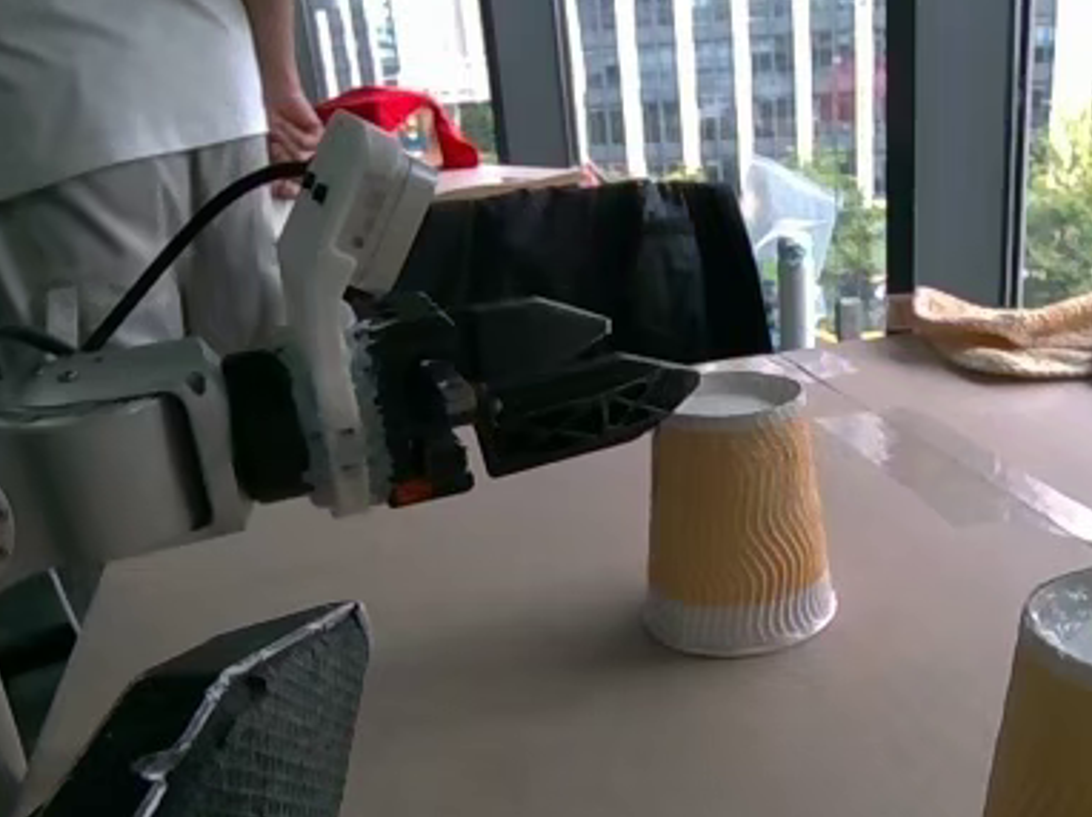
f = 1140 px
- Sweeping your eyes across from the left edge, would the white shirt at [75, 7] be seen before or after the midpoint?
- before
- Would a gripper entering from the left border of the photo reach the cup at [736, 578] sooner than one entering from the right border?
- no
